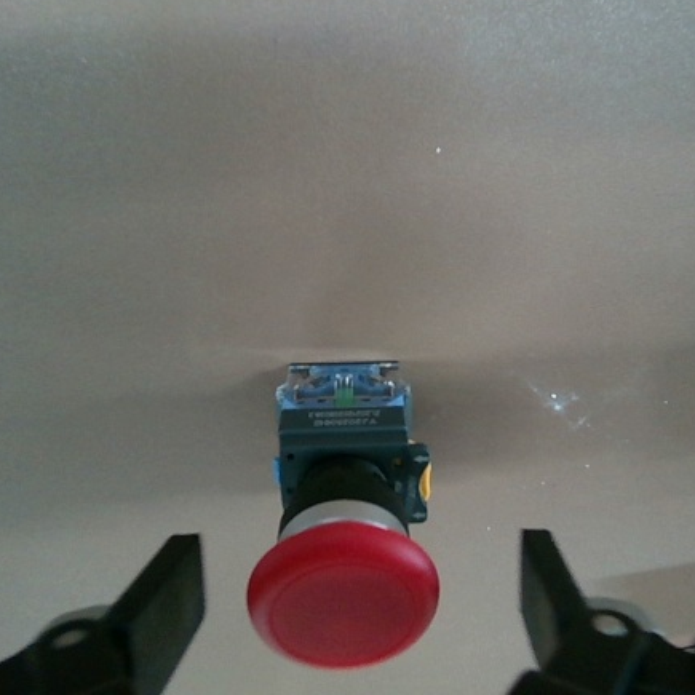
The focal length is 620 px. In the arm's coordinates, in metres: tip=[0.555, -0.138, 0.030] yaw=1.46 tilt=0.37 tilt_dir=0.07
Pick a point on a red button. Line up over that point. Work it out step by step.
Red button: pixel (342, 598)
Spot straight below the gripper: (361, 462)
Offset right in the image ≈ -0.003 m
Offset up in the image ≈ 0.027 m, after correcting for the viewing angle (in raw pixels, the point is below the landing spot)
Image right, in the arm's axes = (cos(yaw), sin(yaw)) = (cos(1.46), sin(1.46)) = (0.111, 0.994)
Image up, in the arm's axes = (-sin(yaw), cos(yaw)) = (-0.994, 0.111)
Move = offset right × image right + offset up × image up = -0.003 × (0.111, 0.994) + 0.027 × (-0.994, 0.111) = (-0.027, 0.000) m
New position = tip + move = (0.555, -0.138) + (-0.027, 0.000) = (0.528, -0.138) m
Distance to move = √((-0.027)² + 0.000²) = 0.027 m
Lined up before the move (within 0.02 m)? 0.027 ≥ 0.02, so no
